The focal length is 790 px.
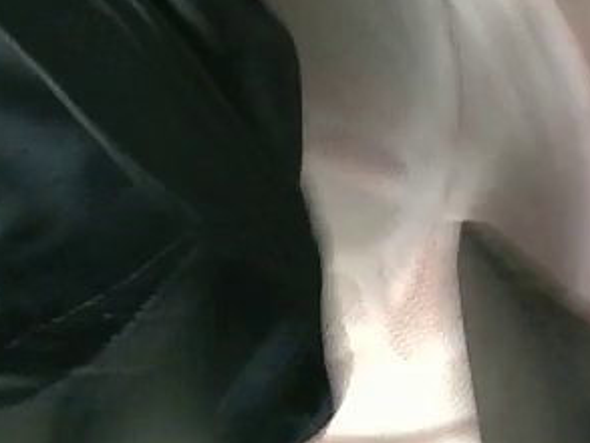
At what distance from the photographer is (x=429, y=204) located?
0.16m

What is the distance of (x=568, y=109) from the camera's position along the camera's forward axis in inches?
4.71

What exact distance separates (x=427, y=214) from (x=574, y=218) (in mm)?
35

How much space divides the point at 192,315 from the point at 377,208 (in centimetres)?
6.5

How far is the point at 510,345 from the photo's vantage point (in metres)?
0.10

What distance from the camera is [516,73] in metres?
0.12

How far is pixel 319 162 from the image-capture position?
177 mm

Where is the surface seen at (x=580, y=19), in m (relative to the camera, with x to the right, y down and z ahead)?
(0.042, -0.030, 0.112)

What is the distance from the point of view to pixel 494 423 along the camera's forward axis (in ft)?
0.38

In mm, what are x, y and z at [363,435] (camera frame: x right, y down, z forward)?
(18, 55, 213)

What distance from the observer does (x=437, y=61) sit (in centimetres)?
13.8

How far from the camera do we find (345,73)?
0.522 ft

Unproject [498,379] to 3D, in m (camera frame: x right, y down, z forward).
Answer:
(0.029, 0.022, 0.113)

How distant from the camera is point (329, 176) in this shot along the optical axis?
0.18 metres

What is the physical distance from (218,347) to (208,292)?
12 mm
